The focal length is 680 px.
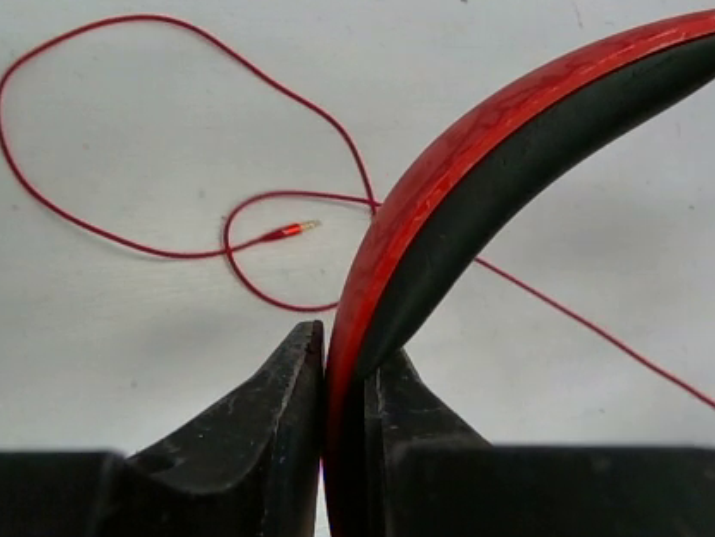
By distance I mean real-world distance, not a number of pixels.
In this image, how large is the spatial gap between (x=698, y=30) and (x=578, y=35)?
0.48 m

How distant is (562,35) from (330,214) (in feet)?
0.85

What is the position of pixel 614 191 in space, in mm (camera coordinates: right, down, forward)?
(209, -62, 541)

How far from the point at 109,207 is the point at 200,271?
63 millimetres

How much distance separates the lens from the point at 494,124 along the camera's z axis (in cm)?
10.6

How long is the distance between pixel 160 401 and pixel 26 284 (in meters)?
0.10

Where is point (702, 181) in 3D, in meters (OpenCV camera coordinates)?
(0.303, -0.076, 0.584)

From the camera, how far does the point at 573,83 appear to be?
0.342 ft

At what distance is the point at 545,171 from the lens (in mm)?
110

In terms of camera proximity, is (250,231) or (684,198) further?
(684,198)

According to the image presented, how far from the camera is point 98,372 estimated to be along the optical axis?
0.38 m

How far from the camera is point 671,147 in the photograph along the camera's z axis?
1.879ft

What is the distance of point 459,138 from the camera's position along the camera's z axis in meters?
0.11

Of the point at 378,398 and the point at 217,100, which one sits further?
the point at 217,100

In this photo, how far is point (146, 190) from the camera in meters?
0.40

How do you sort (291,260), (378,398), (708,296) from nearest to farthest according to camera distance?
(378,398) → (291,260) → (708,296)

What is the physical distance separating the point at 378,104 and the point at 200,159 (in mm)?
131

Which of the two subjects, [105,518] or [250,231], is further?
[250,231]

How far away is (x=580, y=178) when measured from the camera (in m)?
0.53

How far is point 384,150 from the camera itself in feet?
1.52

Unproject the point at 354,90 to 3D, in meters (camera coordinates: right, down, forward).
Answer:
(-0.002, -0.121, 0.459)

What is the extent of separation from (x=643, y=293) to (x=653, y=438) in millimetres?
115

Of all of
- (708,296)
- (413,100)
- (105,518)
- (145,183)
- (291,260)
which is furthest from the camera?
(708,296)
